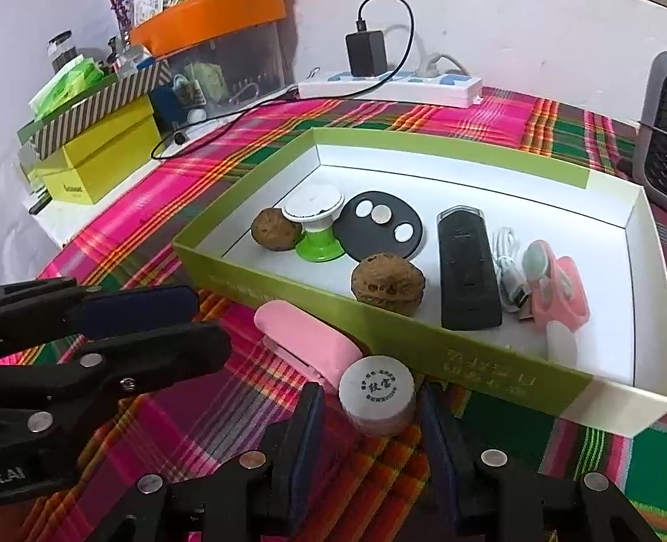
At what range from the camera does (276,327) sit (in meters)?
0.137

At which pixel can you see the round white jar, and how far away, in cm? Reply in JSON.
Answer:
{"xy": [378, 394], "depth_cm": 11.2}

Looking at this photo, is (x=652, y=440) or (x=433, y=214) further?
(x=433, y=214)

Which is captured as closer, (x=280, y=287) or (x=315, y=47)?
(x=280, y=287)

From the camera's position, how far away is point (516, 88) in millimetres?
394

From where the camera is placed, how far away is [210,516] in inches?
2.16

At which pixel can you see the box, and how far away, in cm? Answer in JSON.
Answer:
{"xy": [281, 289], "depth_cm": 14.2}

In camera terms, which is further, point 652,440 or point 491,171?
point 491,171

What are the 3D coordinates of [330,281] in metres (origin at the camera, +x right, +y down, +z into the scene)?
(-0.002, 0.005, 0.181)

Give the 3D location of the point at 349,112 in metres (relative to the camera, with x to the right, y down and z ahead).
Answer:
(0.015, -0.193, 0.392)

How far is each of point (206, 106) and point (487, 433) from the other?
58.5cm

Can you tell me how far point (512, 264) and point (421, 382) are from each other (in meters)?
0.076

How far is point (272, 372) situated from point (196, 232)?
96 mm

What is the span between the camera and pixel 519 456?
99mm

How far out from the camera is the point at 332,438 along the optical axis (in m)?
0.122

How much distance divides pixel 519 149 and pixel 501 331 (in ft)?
0.676

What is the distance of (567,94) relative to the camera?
1.147 ft

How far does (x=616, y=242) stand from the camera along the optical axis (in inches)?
6.32

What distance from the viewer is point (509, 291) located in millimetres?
137
